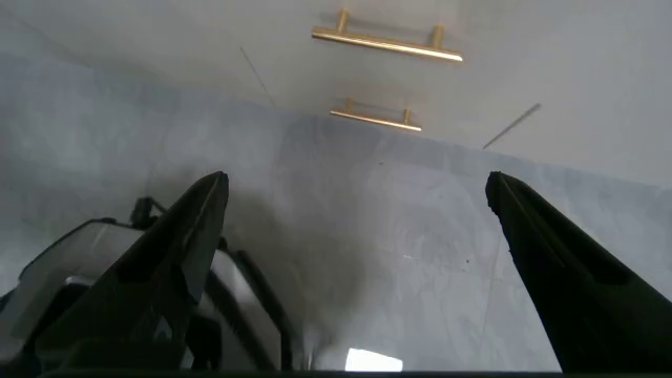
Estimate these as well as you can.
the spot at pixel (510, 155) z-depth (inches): 28.6
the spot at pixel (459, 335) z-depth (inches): 26.9
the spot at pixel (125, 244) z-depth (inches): 20.7
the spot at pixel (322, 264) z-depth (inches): 28.4
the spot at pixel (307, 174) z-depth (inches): 29.5
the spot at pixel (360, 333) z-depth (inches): 27.3
